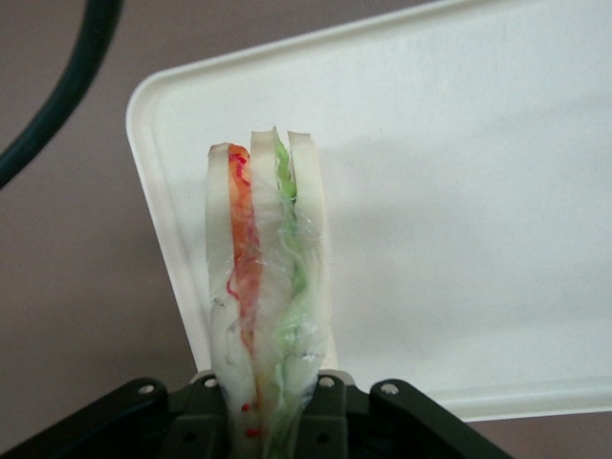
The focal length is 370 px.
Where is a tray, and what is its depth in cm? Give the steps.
Location: (459, 191)
Opposite edges: (369, 18), (369, 385)
Size in pixels = 385 − 18 = 367 px
True size ≈ 24.1 cm
Distance from the camera = focal length × true size ÷ size in pixels = 370 × 24.1 ÷ 367 = 24.3 cm
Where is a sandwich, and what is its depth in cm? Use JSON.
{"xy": [269, 277], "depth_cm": 11.7}
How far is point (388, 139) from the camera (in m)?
0.227
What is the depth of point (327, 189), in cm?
23.8
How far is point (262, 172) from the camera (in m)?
0.132
